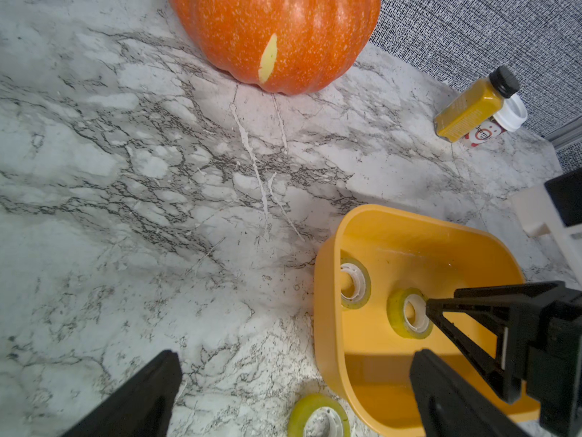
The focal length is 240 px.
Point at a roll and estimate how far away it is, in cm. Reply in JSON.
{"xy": [316, 402], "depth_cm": 19.2}
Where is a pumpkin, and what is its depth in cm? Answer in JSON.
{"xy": [284, 46], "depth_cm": 21.5}
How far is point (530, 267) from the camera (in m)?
0.38
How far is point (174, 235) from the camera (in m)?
0.20
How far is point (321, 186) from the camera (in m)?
0.28
